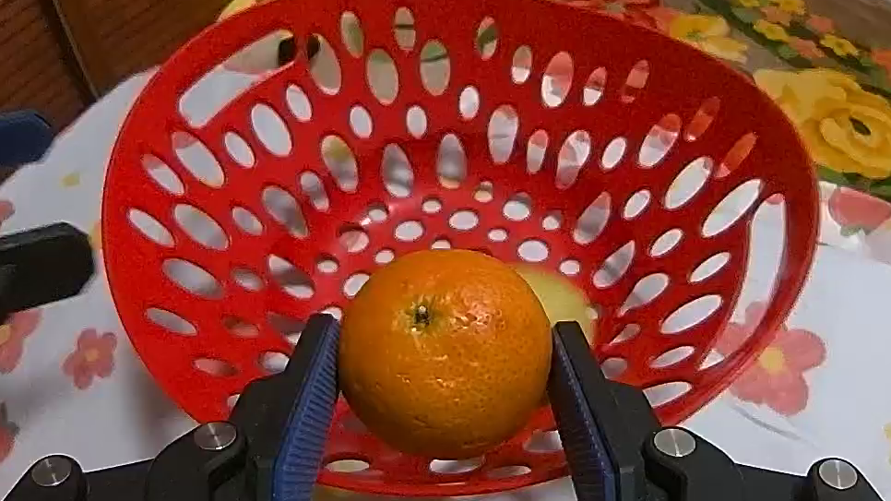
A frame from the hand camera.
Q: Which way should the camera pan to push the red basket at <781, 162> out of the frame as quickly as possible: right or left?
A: left
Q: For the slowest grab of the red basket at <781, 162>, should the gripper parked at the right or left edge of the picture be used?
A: left
